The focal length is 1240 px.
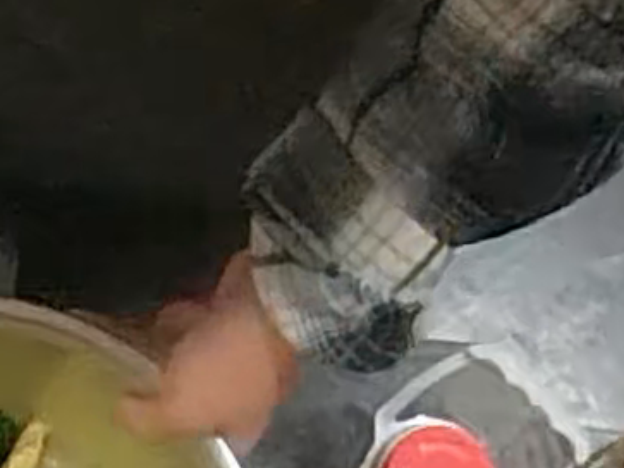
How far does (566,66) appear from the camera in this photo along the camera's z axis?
0.423 m

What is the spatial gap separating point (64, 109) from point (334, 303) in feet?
1.057

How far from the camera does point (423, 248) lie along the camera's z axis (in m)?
0.479

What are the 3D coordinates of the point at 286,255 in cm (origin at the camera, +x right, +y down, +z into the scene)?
(-1.1, 0.8, 48.0)

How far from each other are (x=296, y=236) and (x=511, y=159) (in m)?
0.086

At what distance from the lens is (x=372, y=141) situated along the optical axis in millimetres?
468

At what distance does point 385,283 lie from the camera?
480 millimetres

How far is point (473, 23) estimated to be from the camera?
0.436 meters

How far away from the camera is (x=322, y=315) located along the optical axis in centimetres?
47.8

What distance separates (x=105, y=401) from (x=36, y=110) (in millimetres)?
212

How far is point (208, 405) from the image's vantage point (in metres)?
0.506

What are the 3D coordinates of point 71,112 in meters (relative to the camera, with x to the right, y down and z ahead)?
(-0.147, -0.074, 0.739)

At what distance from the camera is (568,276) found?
52.60 inches

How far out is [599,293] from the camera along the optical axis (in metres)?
1.338

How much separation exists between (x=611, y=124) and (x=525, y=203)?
43mm

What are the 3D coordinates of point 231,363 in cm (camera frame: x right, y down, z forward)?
(-3.3, 5.3, 50.4)
